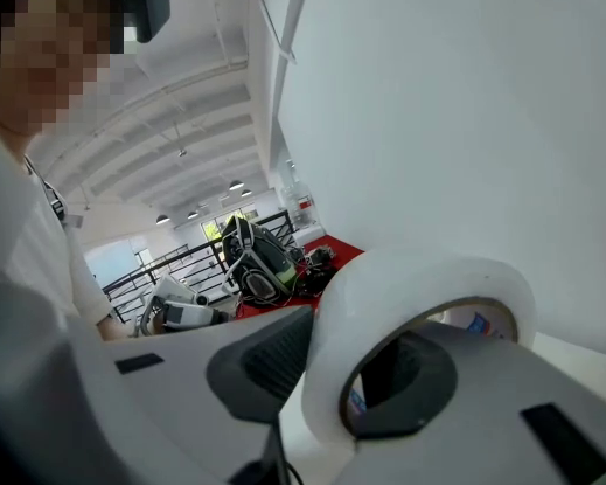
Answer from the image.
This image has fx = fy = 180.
How long would a straight line from the point at <179, 264> to the point at <215, 149> be, in centimetres?
347cm
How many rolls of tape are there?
There is one roll of tape.
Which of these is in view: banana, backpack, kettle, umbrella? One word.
Backpack
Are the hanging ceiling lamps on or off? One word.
On
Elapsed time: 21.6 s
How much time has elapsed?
21.6 seconds
